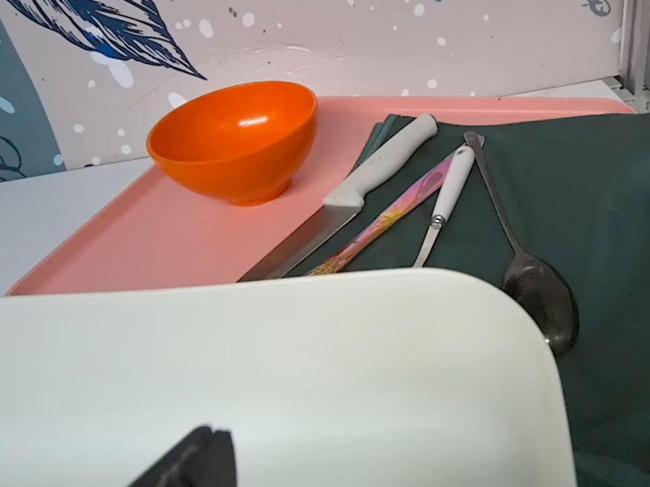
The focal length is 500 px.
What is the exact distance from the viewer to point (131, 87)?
524 millimetres

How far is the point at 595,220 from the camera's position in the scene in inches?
10.46

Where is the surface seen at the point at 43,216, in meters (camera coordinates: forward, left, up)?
(0.457, 0.204, 0.025)

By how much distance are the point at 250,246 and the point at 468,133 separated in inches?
6.97

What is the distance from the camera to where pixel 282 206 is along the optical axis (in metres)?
0.382

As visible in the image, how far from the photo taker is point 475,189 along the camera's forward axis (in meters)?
0.328

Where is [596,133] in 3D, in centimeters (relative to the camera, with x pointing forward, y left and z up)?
(30.8, -18.7, 7.0)

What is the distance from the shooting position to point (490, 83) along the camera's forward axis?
0.490m

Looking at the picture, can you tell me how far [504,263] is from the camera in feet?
0.904

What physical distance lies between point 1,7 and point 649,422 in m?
0.565

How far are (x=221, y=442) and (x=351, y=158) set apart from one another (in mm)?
311

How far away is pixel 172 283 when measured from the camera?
35.0 centimetres

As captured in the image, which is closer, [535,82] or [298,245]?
[298,245]

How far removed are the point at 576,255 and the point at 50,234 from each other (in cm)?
37.2

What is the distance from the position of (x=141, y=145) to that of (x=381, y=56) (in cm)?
24.8

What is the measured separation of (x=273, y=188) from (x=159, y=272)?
84 mm

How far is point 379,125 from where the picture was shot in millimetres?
410

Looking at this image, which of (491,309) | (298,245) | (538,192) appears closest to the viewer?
(491,309)

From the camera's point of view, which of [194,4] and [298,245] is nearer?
[298,245]

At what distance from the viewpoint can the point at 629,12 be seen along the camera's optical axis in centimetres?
42.2

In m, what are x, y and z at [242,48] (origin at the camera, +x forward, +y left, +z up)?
(0.498, 0.074, 0.176)

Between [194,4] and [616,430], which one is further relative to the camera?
[194,4]

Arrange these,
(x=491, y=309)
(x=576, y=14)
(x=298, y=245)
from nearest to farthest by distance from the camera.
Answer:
(x=491, y=309)
(x=298, y=245)
(x=576, y=14)
